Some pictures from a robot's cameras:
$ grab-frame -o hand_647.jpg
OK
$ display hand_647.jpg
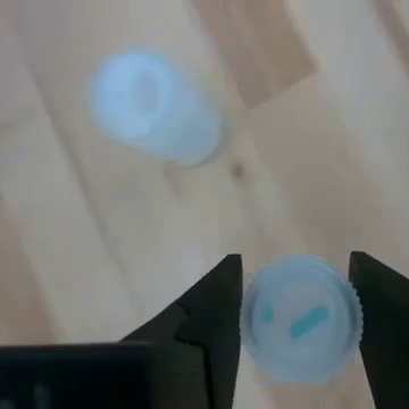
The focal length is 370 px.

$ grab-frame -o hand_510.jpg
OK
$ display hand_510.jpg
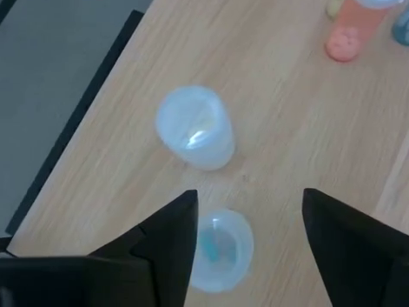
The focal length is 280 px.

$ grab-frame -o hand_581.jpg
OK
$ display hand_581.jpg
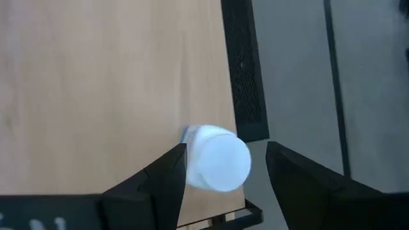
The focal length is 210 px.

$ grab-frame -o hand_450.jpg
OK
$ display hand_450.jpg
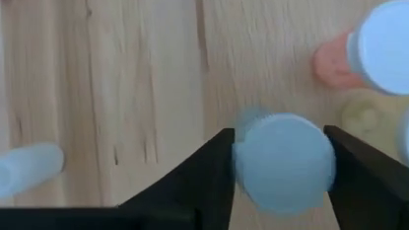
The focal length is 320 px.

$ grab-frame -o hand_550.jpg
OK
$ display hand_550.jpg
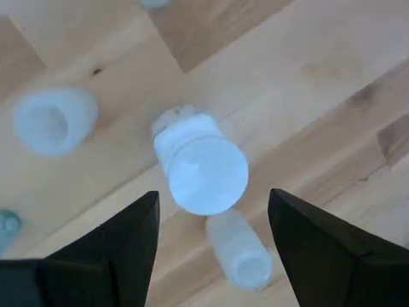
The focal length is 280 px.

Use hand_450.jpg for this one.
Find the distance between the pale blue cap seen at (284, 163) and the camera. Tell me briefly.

Roughly 0.086 m.

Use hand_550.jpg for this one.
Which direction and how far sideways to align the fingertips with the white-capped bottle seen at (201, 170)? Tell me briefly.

Around 0.004 m to the left.

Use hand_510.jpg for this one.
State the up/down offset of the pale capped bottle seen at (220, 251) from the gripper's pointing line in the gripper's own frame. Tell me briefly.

Around 0.057 m down, I think.

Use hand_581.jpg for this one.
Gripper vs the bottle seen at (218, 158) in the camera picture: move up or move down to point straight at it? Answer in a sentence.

It's down.

